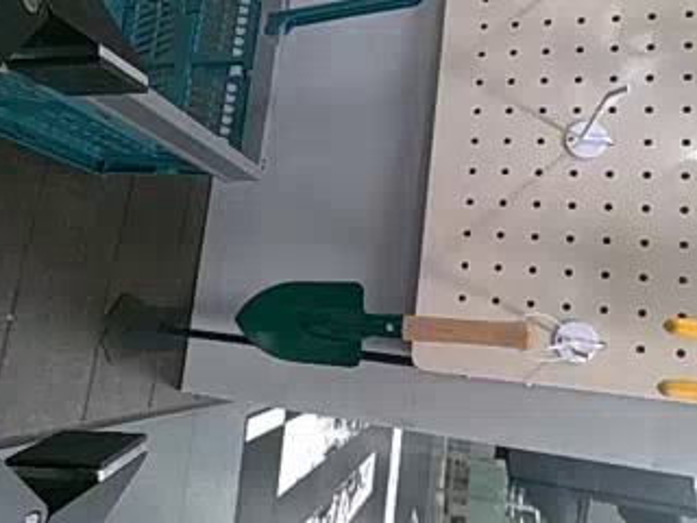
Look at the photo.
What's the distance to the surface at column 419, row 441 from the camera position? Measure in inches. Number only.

95.9

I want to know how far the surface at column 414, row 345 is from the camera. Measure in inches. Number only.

16.2

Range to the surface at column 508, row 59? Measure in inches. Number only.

16.8

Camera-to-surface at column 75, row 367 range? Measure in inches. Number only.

15.7

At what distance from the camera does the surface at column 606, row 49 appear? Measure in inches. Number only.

15.8

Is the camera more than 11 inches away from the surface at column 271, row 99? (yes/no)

yes

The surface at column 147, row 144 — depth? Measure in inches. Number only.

13.5

